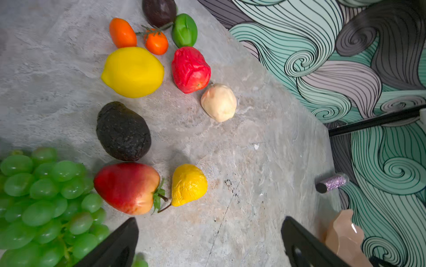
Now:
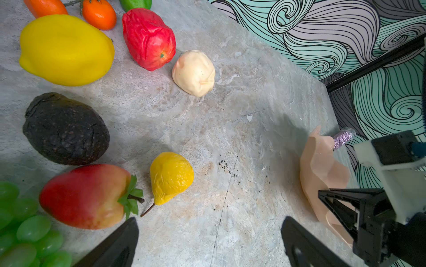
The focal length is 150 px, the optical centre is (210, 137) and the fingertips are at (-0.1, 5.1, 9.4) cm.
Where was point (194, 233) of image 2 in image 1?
[196, 237]
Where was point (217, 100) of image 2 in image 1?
[232, 126]
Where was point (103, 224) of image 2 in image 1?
[137, 211]
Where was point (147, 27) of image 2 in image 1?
[193, 63]
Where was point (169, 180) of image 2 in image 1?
[189, 188]
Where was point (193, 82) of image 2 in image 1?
[218, 111]
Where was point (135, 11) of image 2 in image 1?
[186, 49]
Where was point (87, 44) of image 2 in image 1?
[151, 72]
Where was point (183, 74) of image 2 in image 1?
[211, 103]
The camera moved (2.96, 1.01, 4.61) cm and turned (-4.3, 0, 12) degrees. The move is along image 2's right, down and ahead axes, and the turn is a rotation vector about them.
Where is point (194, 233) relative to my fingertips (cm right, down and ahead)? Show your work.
In image 1: (196, 237)
Lens distortion: small, but non-square pixels can throw off triangulation
Depth ≈ 21.3 cm
Right of the camera ≈ -2.1 cm
Down from the camera ≈ 12.8 cm
Offset = (right, down, depth) - fingertips = (-2.1, 12.8, 21.3) - (-0.1, 5.1, 9.4) = (-2.0, 7.7, 11.9) cm
Would closing now pinch that exact spot? no
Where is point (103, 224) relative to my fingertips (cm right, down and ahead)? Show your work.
In image 1: (137, 211)
Lens distortion: small
With the camera's turn undone = (137, 211) rotated by (4.3, 0, -12) degrees = (155, 210)
Shift in x = 155 - 103 = 52 px
Pixels from centre = 155 - 210 = -55 px
Depth = (focal length · move right - pixels from centre · move ahead) / shift = (150 · 2.96 - (-55) · 4.61) / 52 = (444 - (-253.55)) / 52 = 697.55 / 52 = 13.4 cm
Right of the camera ≈ -9.6 cm
Down from the camera ≈ 7.3 cm
Offset = (right, down, depth) - fingertips = (-9.6, 7.3, 13.4) - (-0.1, 5.1, 9.4) = (-9.5, 2.2, 4.0) cm
Would closing now pinch that exact spot? no
